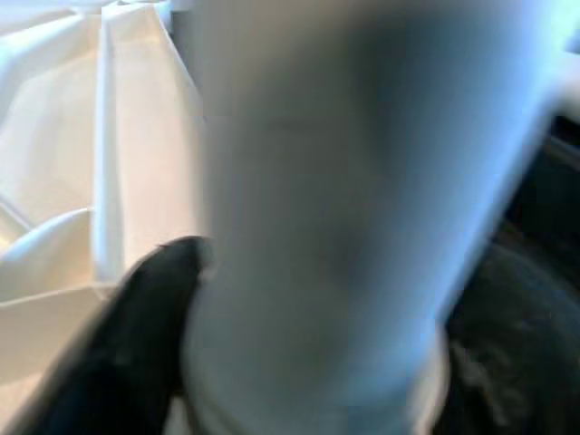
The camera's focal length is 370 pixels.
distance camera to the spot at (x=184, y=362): 6.3 centimetres
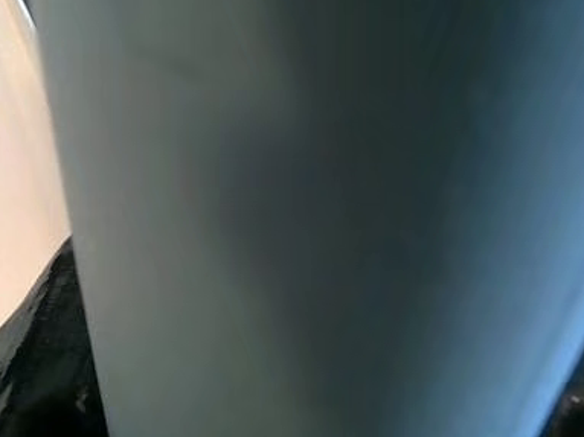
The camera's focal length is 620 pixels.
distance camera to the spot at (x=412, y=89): 4.7 centimetres
